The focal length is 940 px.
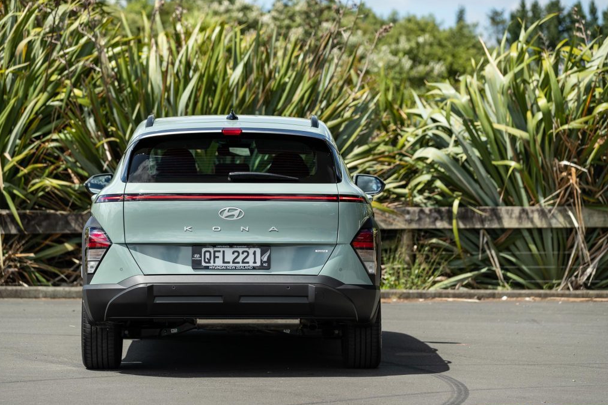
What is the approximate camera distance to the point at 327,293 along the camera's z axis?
5.68m

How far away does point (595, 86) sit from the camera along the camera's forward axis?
11.0 meters

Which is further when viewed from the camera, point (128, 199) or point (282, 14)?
point (282, 14)

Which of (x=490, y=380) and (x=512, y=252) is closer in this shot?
(x=490, y=380)

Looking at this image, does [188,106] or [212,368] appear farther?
[188,106]

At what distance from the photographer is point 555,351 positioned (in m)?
7.42

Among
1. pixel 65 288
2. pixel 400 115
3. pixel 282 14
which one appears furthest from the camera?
pixel 282 14

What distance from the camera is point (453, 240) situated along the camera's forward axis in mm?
11136

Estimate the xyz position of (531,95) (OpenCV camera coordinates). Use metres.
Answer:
(2.72, -1.29, 11.26)

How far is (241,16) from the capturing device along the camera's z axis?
42.1 metres

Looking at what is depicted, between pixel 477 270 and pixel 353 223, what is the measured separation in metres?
5.75

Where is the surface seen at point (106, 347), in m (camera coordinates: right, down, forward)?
(-1.29, 0.94, 6.12)

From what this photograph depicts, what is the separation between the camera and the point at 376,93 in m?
14.3

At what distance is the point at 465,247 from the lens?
11.1 metres

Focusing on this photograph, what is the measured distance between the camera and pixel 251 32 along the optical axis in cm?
1509

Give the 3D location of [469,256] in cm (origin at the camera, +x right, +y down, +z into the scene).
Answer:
(197, 65, 1115)

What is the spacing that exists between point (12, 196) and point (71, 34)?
2.57m

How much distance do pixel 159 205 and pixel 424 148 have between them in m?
6.07

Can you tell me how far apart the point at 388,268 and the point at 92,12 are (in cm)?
521

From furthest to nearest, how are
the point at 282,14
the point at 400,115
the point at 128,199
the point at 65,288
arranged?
the point at 282,14
the point at 400,115
the point at 65,288
the point at 128,199

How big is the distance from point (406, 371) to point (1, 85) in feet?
22.2

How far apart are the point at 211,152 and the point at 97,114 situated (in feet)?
17.0

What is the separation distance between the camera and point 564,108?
11.1 meters
